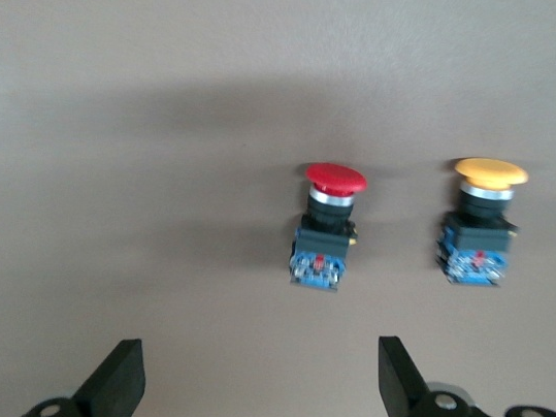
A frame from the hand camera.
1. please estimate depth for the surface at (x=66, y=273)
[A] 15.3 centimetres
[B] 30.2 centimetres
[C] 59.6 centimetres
[B] 30.2 centimetres
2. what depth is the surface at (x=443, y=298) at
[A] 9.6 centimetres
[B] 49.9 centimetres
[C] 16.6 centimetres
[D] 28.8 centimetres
[D] 28.8 centimetres
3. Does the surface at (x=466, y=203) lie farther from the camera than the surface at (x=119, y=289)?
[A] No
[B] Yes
[A] No
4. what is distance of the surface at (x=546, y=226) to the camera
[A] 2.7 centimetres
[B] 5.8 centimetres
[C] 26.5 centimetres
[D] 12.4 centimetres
[C] 26.5 centimetres
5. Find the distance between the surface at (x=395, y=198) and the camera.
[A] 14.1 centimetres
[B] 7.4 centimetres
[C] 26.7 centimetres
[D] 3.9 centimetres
[C] 26.7 centimetres
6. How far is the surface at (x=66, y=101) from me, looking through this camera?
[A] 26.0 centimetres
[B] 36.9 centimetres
[A] 26.0 centimetres
